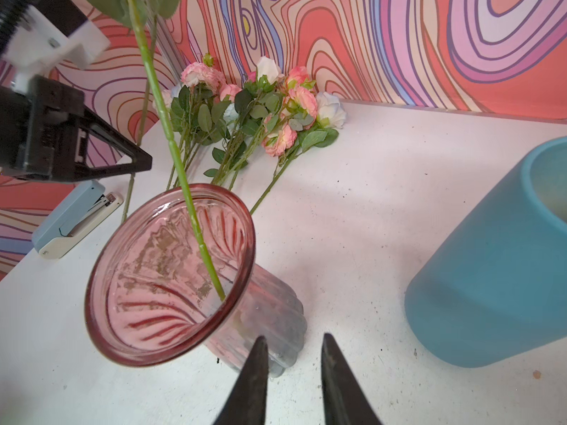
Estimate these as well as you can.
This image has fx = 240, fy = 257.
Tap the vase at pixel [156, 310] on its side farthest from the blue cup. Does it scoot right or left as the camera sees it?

right

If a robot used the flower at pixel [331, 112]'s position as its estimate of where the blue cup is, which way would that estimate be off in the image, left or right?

left

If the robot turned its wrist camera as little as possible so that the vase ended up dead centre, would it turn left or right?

left

